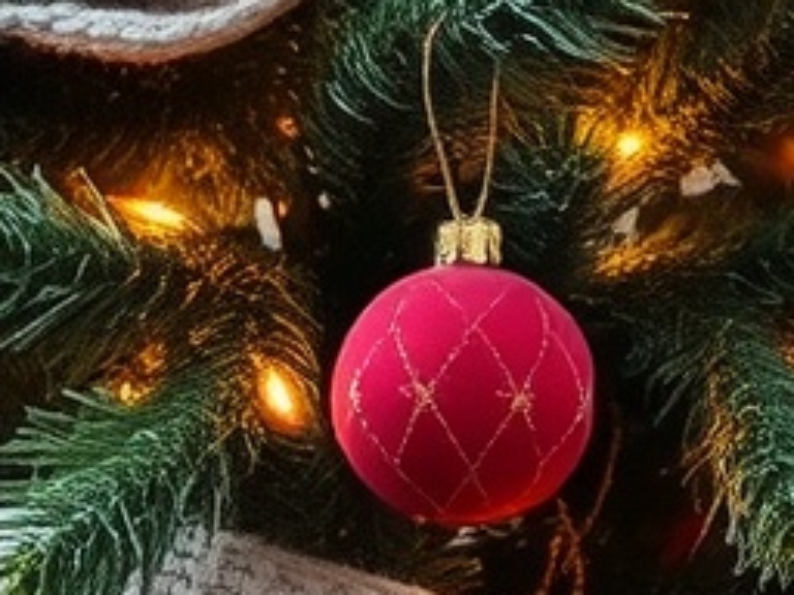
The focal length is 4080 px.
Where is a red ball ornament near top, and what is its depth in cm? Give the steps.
Location: (463, 388)
Edges: (451, 522), (479, 224)
Apparent size = √((479 - 451)² + (522 - 224)²) = 299 px
Real size ≈ 7.5 cm
Depth = focal length × real size / apparent size = 4080 × 7.5 / 299 = 102.3 cm
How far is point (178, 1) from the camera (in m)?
1.119
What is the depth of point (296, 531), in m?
1.115
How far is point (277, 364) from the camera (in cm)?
110.7
